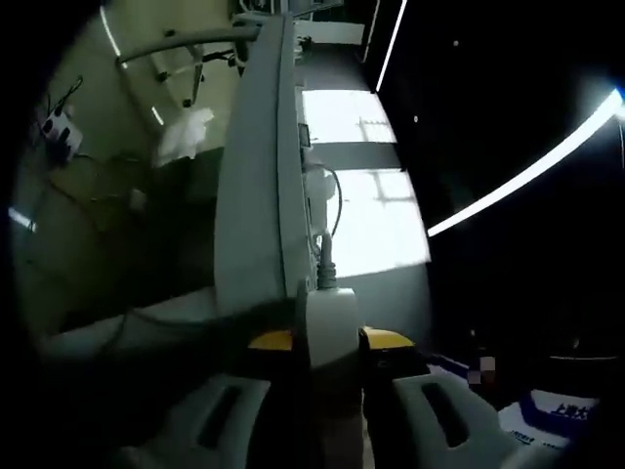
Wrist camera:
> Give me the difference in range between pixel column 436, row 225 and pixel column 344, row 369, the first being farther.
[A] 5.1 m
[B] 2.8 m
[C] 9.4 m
[B]
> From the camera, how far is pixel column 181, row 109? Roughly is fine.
0.1 m.
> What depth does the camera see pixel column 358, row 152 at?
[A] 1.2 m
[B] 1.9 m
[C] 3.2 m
[C]
